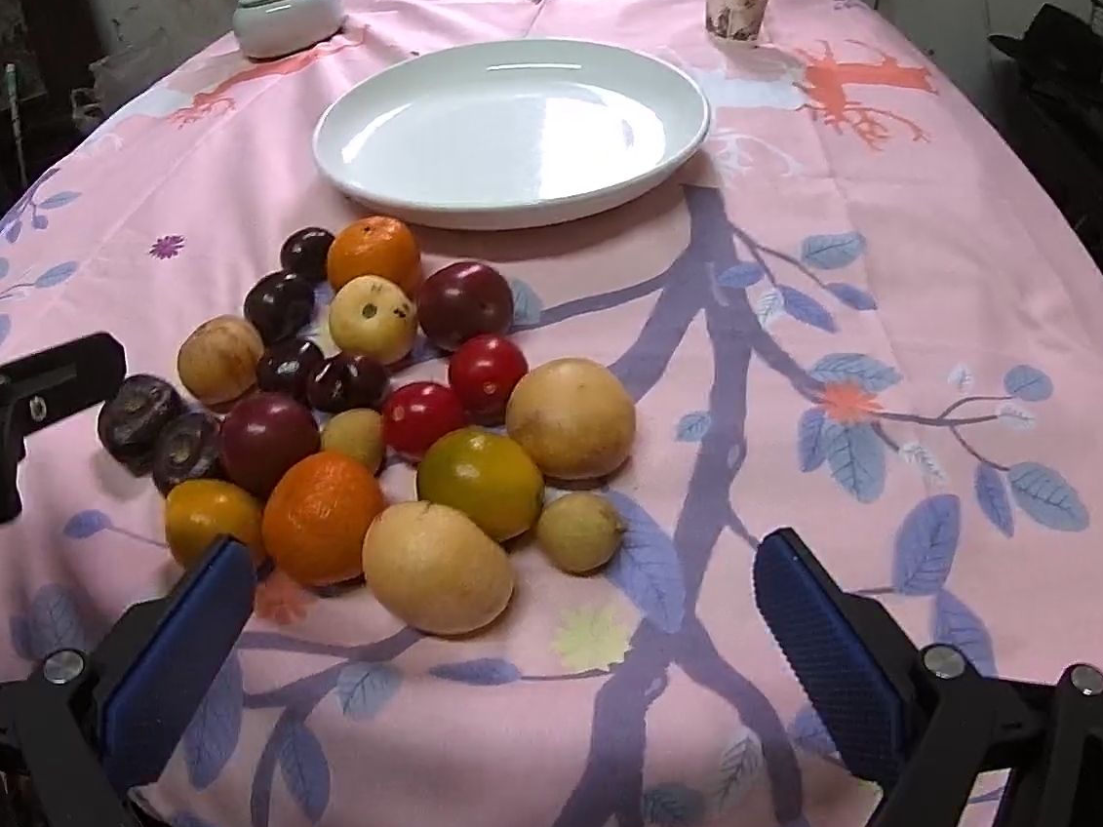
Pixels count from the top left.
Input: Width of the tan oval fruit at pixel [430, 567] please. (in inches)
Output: 1.8 inches
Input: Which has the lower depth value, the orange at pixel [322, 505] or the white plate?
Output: the orange
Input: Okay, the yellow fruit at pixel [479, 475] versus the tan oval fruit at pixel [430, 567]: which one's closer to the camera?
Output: the tan oval fruit
